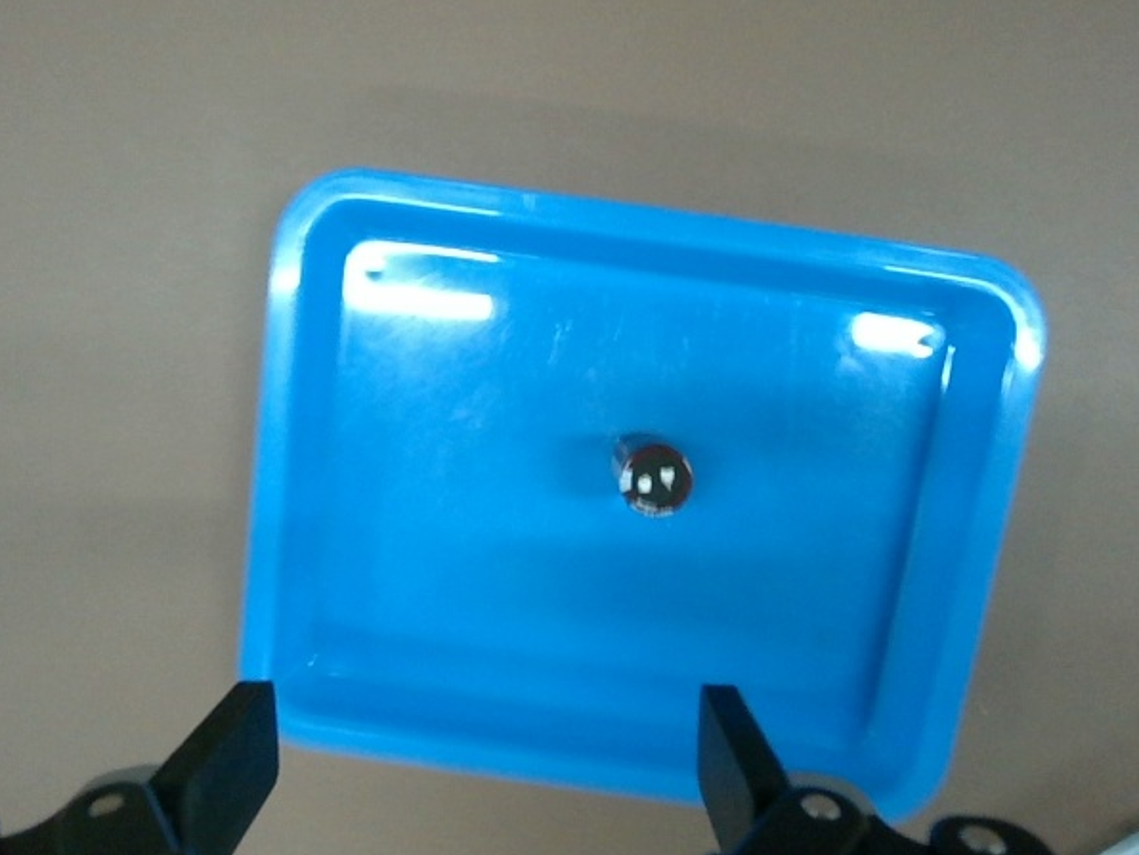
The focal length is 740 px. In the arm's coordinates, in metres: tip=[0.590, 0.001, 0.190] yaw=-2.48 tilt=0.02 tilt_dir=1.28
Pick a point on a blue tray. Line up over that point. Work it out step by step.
Blue tray: pixel (465, 603)
Where the gripper would land: (520, 535)
Offset right in the picture ≈ -0.028 m
Offset up in the picture ≈ -0.034 m
Picture right, in the arm's axes = (cos(yaw), sin(yaw)) = (cos(-2.48), sin(-2.48)) = (-0.789, -0.614)
Picture up, in the arm's axes = (-sin(yaw), cos(yaw)) = (0.614, -0.789)
Move = offset right × picture right + offset up × picture up = -0.028 × (-0.789, -0.614) + (-0.034) × (0.614, -0.789) = (0.001, 0.044) m
Target = tip + move = (0.590, 0.001) + (0.001, 0.044) = (0.591, 0.045) m
Length of the move = √(0.001² + 0.044²) = 0.044 m
Lined up before moving (within 0.02 m)? 0.044 ≥ 0.02, so no
